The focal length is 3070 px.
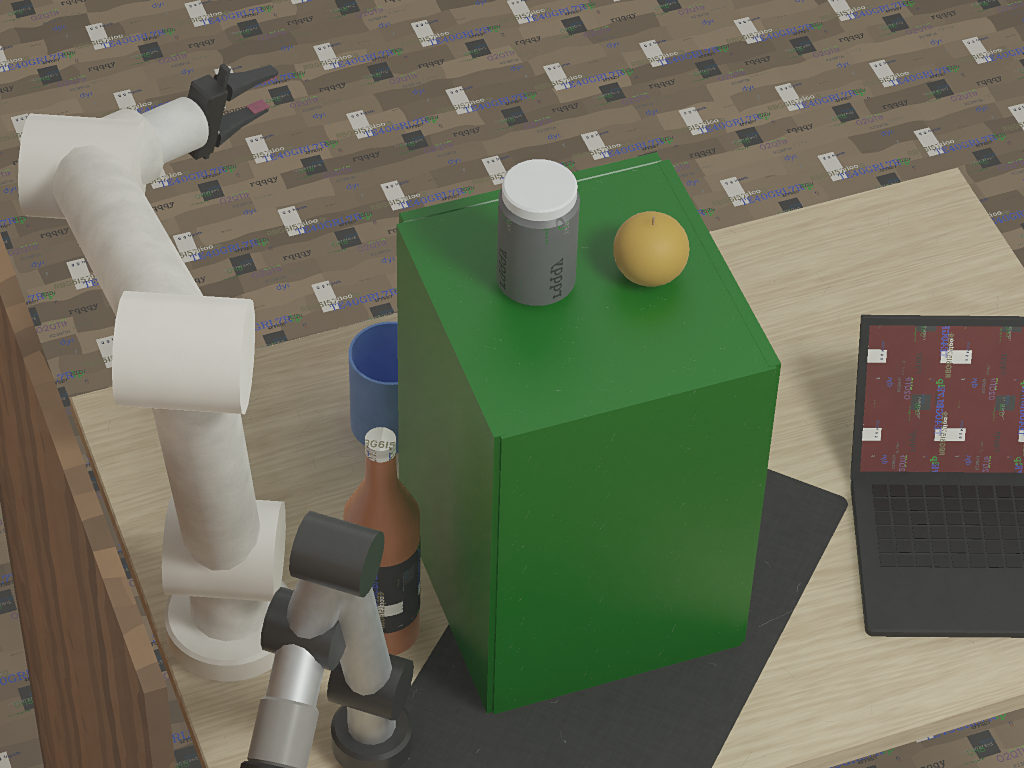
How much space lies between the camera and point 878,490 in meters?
3.29

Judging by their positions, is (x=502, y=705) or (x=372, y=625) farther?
(x=502, y=705)

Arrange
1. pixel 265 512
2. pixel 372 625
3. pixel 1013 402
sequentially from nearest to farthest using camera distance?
pixel 372 625
pixel 265 512
pixel 1013 402

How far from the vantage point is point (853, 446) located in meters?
3.29

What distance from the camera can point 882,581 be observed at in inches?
126.59

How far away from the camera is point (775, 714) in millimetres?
3115

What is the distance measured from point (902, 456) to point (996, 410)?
0.365 ft

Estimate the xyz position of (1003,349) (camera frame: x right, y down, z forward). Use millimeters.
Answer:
(519, -36, 3249)

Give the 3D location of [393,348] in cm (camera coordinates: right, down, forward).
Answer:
(-12.9, -3.8, 333.4)

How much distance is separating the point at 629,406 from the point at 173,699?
63.44 inches

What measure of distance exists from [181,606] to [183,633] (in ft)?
0.11

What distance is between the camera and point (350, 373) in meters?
3.28

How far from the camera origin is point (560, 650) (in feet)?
10.05

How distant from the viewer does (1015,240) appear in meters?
4.88

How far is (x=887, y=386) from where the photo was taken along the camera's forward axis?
3264mm

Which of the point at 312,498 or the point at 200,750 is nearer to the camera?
the point at 200,750

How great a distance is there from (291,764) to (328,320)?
1991 mm
